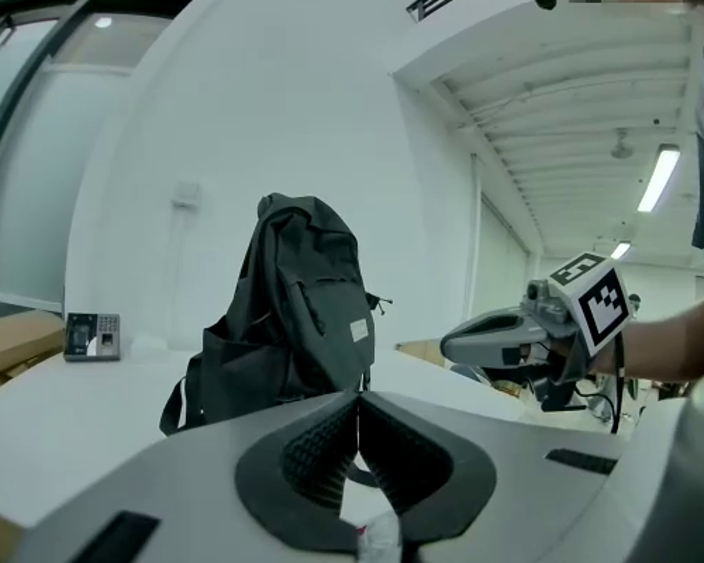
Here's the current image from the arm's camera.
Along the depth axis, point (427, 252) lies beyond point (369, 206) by 31.5cm.
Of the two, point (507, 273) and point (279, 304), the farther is point (507, 273).
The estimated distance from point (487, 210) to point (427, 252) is 182.5cm.
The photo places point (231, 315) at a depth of 22.6cm.
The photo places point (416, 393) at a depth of 51.1cm.
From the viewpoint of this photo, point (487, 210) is 244.6cm away.
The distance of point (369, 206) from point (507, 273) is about 317.6cm.
